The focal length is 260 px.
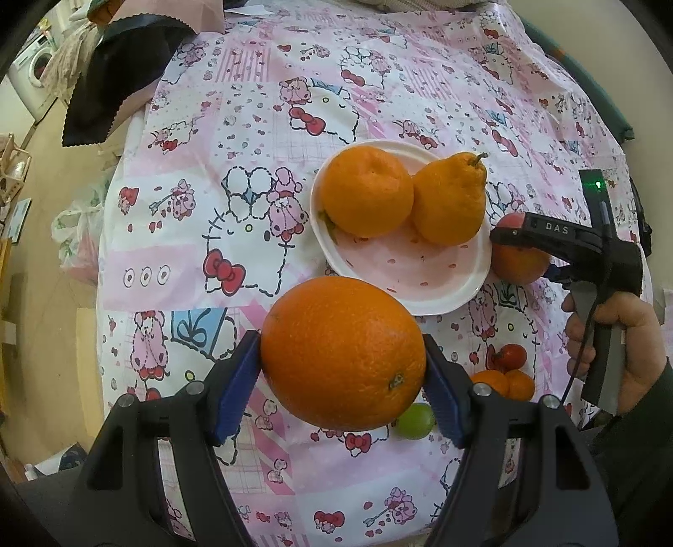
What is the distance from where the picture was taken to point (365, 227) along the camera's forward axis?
210 millimetres

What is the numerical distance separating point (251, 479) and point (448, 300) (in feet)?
0.780

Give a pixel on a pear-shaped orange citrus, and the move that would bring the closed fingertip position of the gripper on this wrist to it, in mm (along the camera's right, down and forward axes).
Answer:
(449, 198), offset (95, -95, 70)

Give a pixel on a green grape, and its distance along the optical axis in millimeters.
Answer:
(414, 417), 180 millimeters

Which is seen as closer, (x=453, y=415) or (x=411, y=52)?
(x=453, y=415)

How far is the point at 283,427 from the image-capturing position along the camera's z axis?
0.575 feet

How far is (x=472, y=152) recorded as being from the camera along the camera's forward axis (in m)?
0.326

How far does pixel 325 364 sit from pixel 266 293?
0.453ft

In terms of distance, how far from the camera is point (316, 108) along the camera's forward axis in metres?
0.289

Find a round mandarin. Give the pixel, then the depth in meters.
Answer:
[365, 189], 0.193 meters

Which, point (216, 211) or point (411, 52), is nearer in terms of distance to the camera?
point (216, 211)

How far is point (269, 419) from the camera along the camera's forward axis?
6.89 inches

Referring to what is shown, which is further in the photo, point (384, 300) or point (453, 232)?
point (453, 232)

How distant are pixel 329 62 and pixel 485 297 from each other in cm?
42.3

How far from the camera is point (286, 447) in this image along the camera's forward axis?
17.0cm

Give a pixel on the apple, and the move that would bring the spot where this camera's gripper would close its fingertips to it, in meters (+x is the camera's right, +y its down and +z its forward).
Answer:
[517,265], offset (0.190, -0.039, 0.097)

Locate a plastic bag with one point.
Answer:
(75, 235)

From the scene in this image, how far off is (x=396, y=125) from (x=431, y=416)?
1.119 ft

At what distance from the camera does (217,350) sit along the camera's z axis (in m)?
0.182

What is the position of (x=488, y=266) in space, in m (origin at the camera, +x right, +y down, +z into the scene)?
(0.157, -0.004, 0.239)

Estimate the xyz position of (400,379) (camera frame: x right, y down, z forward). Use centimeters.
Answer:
(2.2, 3.9, 8.3)

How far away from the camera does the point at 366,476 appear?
0.555 feet

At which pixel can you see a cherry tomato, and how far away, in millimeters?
(511,355), 219 millimeters
